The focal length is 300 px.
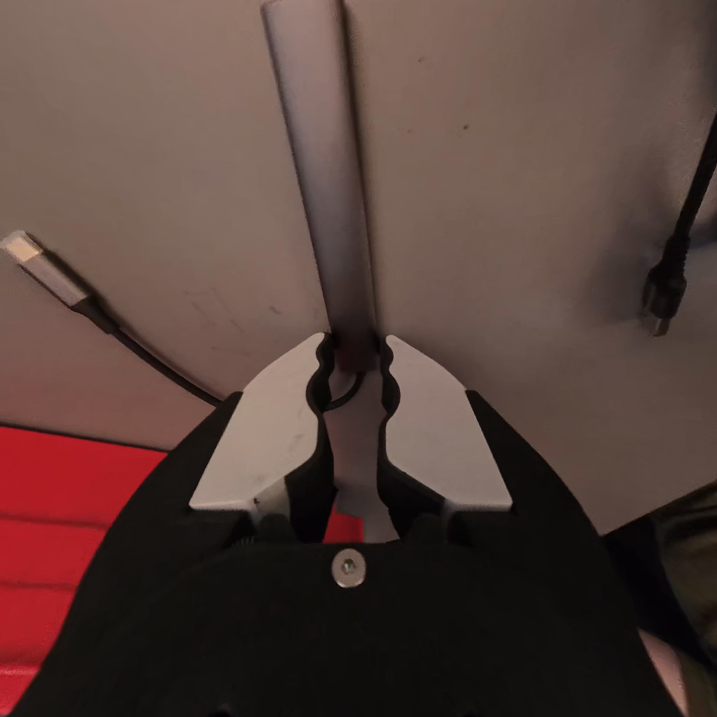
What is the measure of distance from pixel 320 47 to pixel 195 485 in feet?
0.378

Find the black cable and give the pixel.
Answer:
(683,217)

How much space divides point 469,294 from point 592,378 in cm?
9.1

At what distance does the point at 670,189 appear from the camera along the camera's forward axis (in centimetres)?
10.7

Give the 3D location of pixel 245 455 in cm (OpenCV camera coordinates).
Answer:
(-2.8, 2.4, 7.4)

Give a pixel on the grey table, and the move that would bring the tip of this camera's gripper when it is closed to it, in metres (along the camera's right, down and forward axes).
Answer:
(504, 155), offset (0.050, -0.059, -0.043)

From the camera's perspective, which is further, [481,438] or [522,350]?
[522,350]

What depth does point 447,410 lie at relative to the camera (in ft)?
0.284

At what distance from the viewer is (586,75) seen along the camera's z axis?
89 millimetres

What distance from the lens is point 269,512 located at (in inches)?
2.54

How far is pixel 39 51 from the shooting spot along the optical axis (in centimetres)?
8.5

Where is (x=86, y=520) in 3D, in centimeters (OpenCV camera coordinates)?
(-13.6, 8.1, 15.1)

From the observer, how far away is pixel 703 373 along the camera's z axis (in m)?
0.159

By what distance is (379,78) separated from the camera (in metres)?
0.089

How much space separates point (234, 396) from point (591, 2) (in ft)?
0.480

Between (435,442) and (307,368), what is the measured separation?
0.163ft

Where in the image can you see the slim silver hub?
(322,186)

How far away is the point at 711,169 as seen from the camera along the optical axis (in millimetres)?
93

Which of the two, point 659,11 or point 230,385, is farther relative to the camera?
point 230,385

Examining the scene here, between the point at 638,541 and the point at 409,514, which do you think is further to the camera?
the point at 638,541
